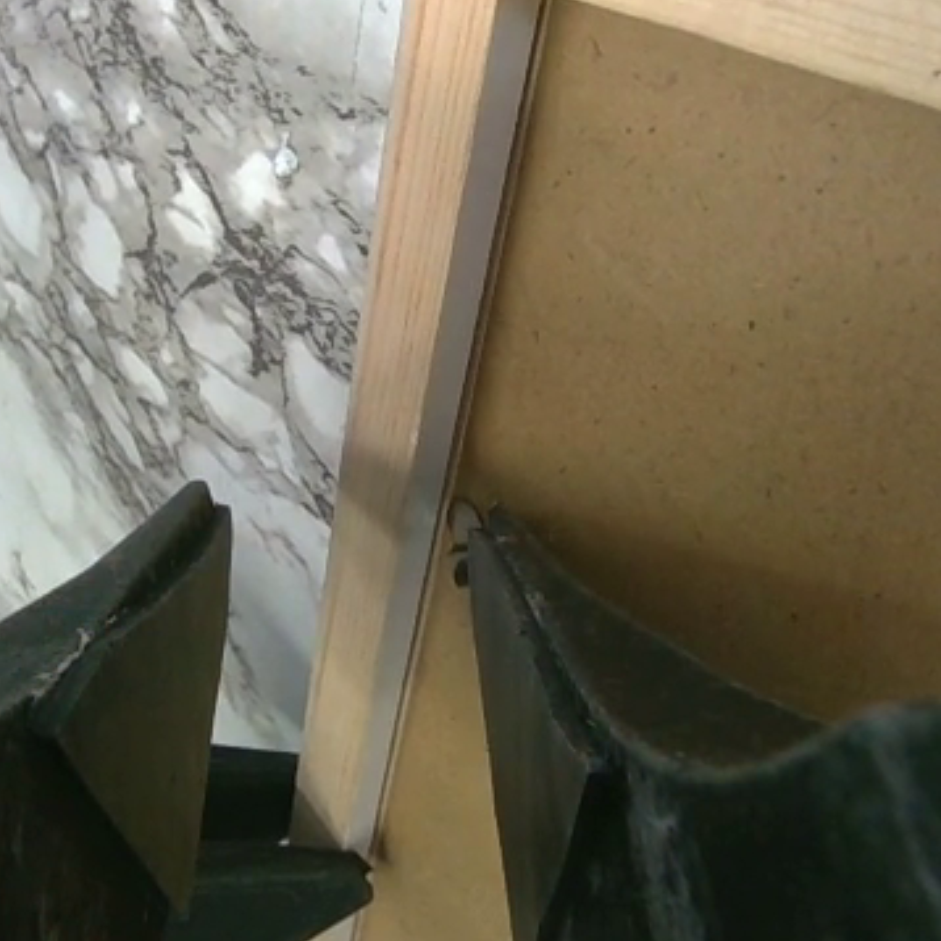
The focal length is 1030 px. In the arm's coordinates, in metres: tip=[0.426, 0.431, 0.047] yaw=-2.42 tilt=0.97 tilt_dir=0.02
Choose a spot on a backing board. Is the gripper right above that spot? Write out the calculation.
Backing board: at (800, 411)
Spot straight below the gripper: (385, 511)
Error right in the image ≈ 0.057 m
Error up in the image ≈ 0.027 m
Image right, in the arm's axes = (cos(yaw), sin(yaw)) = (cos(-2.42), sin(-2.42)) = (-0.751, -0.661)
Image up, in the arm's axes = (-sin(yaw), cos(yaw)) = (0.661, -0.751)
Move = error right · image right + error up · image up = 0.057 · (-0.751, -0.661) + 0.027 · (0.661, -0.751) = (-0.025, -0.058) m
Goal = tip + move = (0.426, 0.431) + (-0.025, -0.058) = (0.401, 0.373) m
Length of the move = √((-0.025)² + (-0.058)²) = 0.063 m
Lined up (within 0.02 m)? 0.063 ≥ 0.02, so no
